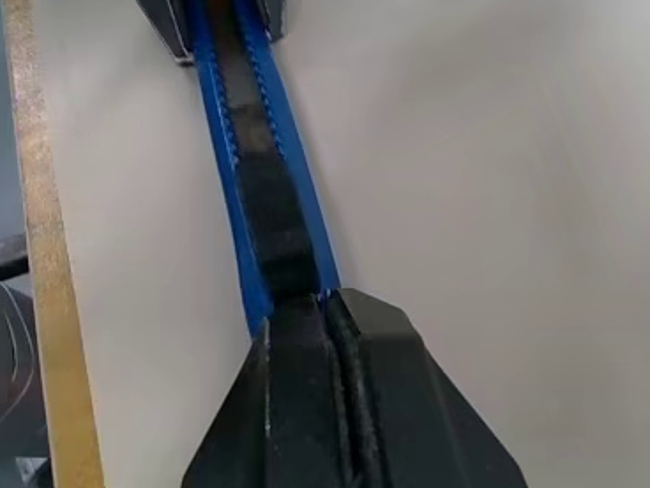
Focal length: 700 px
Q: How far is the spot at pixel (x=105, y=386) located from the spot at pixel (x=325, y=384) (inches)?
A: 1.9 inches.
Q: What's the depth to the spot at pixel (x=385, y=373) (inches)?
A: 2.7 inches.
Q: Is the spot at pixel (x=105, y=386) nearer to the camera than the spot at pixel (x=87, y=57), or the other way round?
A: The spot at pixel (x=105, y=386).
